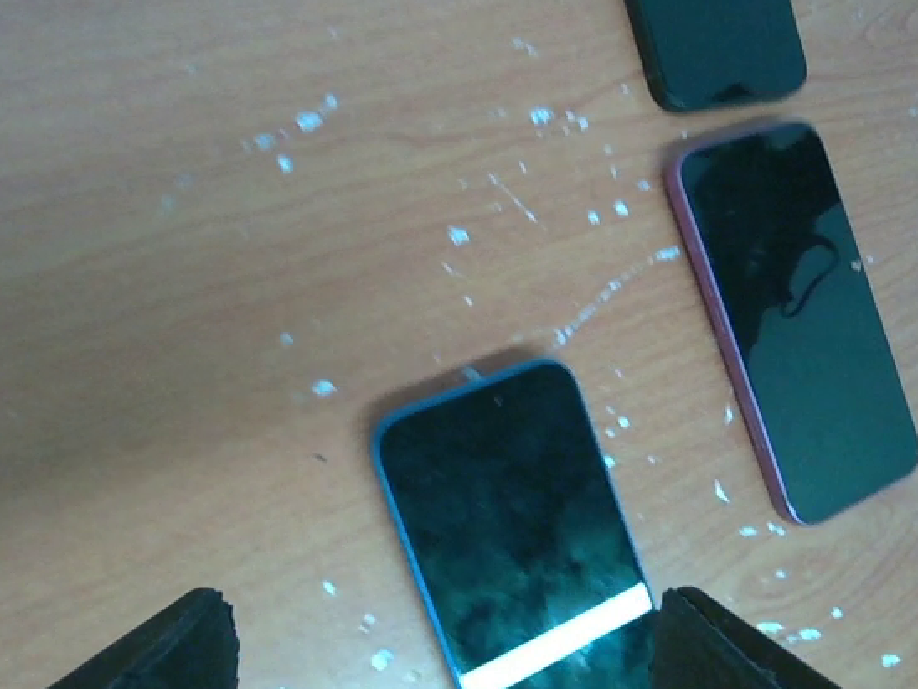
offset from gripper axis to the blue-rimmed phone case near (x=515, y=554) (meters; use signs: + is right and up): (0.022, -0.061)
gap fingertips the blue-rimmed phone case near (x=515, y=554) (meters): 0.112
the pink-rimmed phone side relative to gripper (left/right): right
